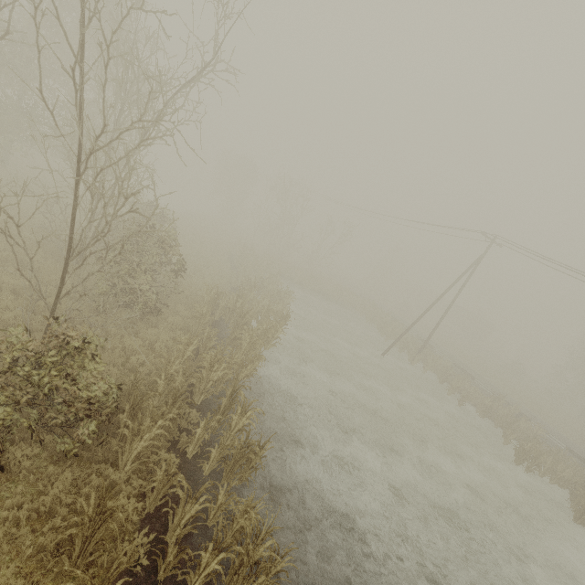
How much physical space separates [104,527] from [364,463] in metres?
9.21

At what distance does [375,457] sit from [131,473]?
9.24m

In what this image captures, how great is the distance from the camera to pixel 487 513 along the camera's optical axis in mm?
12258

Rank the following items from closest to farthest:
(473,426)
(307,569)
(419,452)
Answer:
(307,569), (419,452), (473,426)

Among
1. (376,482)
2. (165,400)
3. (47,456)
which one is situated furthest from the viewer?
(376,482)

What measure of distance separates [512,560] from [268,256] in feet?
91.4

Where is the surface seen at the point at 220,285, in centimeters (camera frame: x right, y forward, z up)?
(-494, 2012, 47)

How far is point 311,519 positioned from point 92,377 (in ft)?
22.1

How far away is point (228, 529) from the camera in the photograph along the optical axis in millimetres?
6754

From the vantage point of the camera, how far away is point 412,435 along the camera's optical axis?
49.6 feet

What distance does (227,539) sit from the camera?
4945mm

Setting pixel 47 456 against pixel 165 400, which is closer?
pixel 47 456

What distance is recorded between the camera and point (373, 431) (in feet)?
44.7

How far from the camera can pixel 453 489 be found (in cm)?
1262

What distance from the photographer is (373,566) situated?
25.3 ft

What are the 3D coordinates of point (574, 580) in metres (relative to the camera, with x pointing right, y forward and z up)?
(10.67, 11.07, -10.91)

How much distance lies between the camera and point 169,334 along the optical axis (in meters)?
12.1

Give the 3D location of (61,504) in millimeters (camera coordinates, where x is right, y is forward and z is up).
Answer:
(-4306, 5457, -3948)

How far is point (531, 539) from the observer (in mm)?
12070

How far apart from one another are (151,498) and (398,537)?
7535mm

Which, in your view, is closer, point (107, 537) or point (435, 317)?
point (107, 537)

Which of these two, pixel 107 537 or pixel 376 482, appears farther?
pixel 376 482
